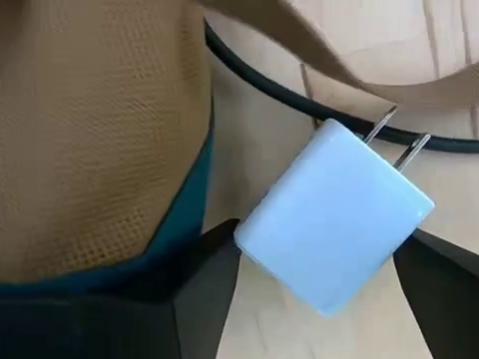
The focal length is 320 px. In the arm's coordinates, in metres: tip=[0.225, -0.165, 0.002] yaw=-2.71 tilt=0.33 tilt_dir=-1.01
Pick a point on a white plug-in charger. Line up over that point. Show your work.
White plug-in charger: at (342, 208)
Going straight down, the gripper lands at: (310, 238)
Offset right in the image ≈ 0.007 m
Offset up in the image ≈ 0.012 m
Image right, in the arm's axes = (cos(yaw), sin(yaw)) = (cos(-2.71), sin(-2.71)) = (-0.908, -0.418)
Image up, in the arm's axes = (-sin(yaw), cos(yaw)) = (0.418, -0.908)
Move = offset right × image right + offset up × image up = 0.007 × (-0.908, -0.418) + 0.012 × (0.418, -0.908) = (-0.001, -0.014) m
New position = tip + move = (0.225, -0.165) + (-0.001, -0.014) = (0.224, -0.179) m
Length of the move = √((-0.001)² + (-0.014)²) = 0.014 m
Lined up before the move (within 0.02 m)? 0.014 < 0.02, so yes
